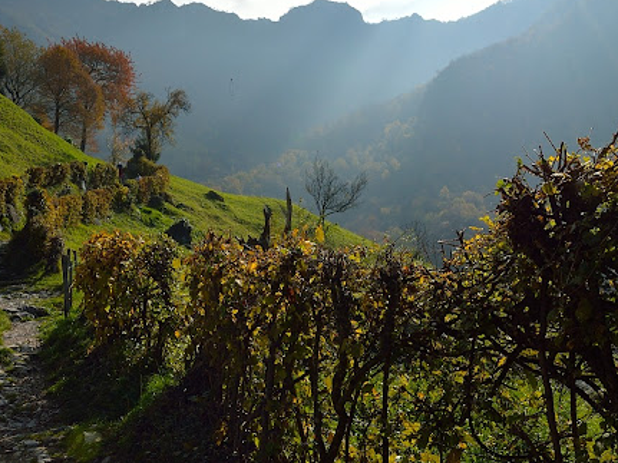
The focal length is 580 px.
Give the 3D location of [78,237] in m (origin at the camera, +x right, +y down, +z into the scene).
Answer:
(-11.27, 0.29, 27.36)

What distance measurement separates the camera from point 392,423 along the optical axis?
173 inches

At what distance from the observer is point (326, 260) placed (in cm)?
460

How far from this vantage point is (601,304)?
9.41ft

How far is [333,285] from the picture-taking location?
443cm

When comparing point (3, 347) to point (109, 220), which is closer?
point (3, 347)

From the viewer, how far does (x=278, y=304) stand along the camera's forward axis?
504 centimetres

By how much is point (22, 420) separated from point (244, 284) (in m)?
5.40

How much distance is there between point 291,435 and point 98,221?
29.6 meters

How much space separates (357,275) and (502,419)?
4.53 ft

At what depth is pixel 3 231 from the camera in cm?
2574

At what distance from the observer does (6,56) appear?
61.4 m

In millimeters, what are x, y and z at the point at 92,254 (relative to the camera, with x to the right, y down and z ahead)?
(-3988, 426, 10362)

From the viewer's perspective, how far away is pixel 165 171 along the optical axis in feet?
161

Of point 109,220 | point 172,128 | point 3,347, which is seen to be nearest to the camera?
point 3,347

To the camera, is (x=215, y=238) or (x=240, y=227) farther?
(x=240, y=227)

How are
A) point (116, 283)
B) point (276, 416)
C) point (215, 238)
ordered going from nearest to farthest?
1. point (276, 416)
2. point (215, 238)
3. point (116, 283)

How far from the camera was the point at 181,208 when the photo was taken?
44.6m

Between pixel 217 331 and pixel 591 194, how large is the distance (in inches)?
171

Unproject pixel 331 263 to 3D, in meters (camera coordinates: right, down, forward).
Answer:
(0.17, 0.24, 4.54)

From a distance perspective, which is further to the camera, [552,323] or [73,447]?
[73,447]

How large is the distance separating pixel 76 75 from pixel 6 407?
5930 cm

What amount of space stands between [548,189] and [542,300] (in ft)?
1.87
